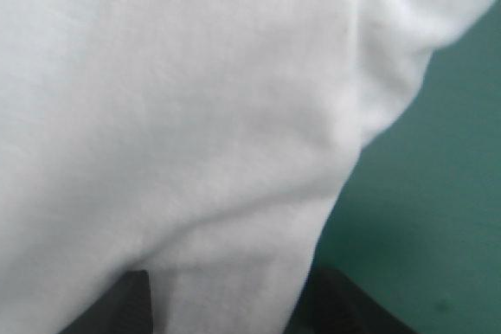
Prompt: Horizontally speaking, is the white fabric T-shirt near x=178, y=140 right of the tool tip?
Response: No.

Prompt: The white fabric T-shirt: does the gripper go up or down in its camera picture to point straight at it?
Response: up

